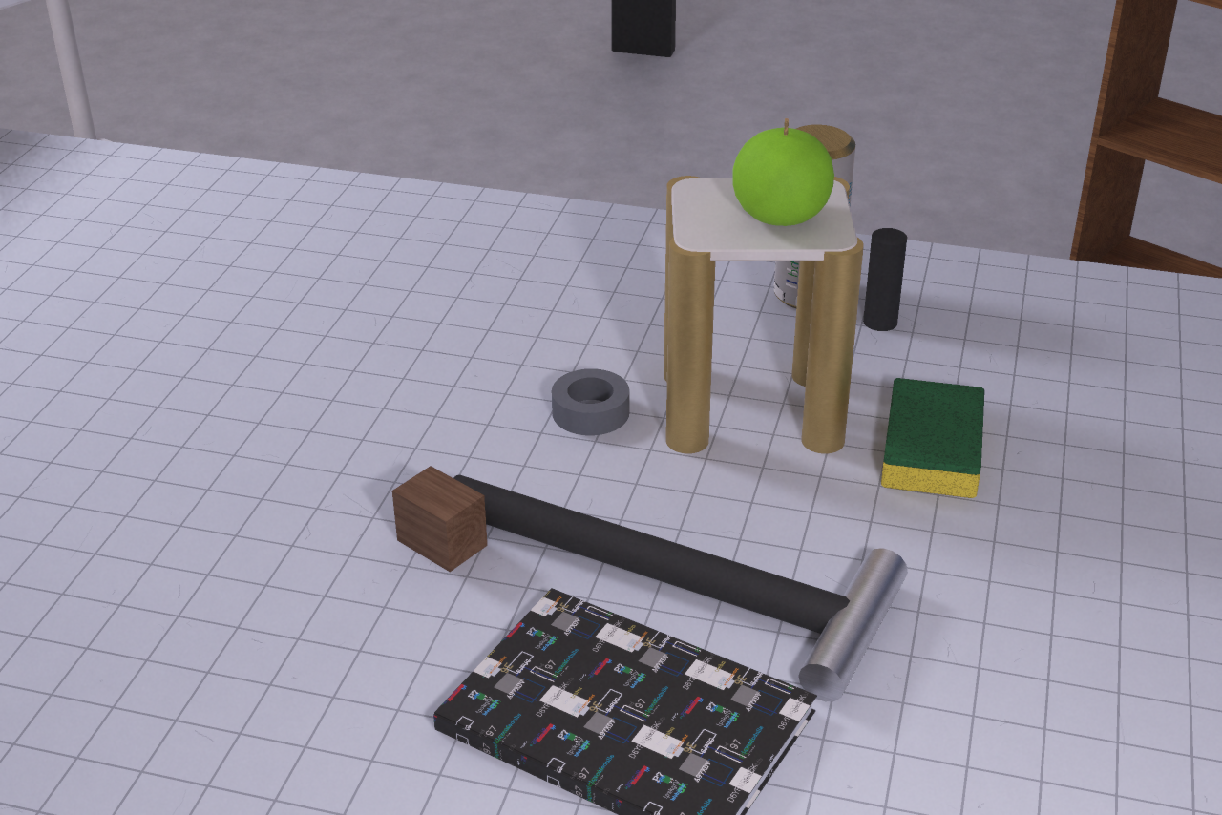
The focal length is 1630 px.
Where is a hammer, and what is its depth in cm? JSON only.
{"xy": [722, 580], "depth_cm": 95.9}
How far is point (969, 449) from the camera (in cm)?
105.5
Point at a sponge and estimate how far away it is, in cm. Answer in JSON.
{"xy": [934, 438], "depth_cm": 106.5}
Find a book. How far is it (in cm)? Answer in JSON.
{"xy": [625, 713], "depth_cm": 88.3}
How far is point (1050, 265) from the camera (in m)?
1.298
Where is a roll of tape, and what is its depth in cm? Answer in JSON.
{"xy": [590, 413], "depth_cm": 110.3}
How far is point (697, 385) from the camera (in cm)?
106.5
